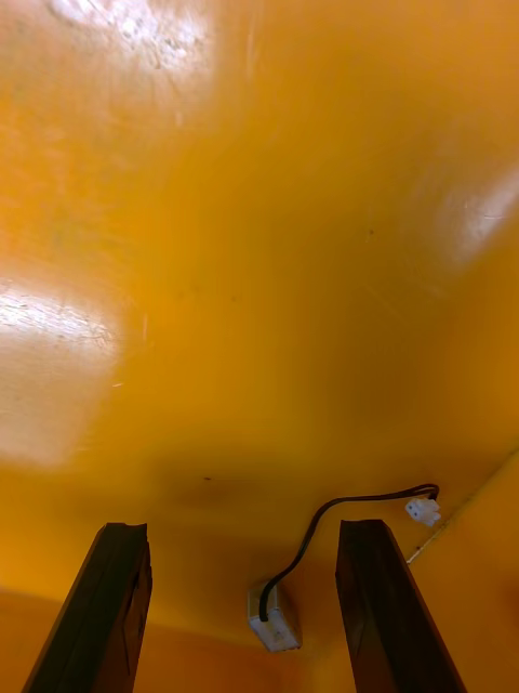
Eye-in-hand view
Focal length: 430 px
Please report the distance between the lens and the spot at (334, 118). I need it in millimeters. 71 mm
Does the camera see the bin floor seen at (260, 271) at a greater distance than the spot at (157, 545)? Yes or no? no
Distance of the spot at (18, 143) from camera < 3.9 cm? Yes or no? no
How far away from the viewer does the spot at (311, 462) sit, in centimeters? 10.7 cm
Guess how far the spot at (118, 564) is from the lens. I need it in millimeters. 88 mm
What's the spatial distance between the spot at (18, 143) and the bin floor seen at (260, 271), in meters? 0.047 m
